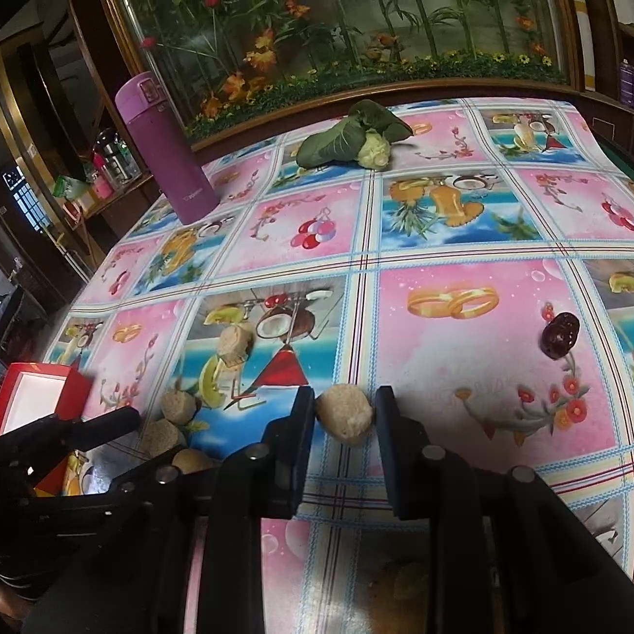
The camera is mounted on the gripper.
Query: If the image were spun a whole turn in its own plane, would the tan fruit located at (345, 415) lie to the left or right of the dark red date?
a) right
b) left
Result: b
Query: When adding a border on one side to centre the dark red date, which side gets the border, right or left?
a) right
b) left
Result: a
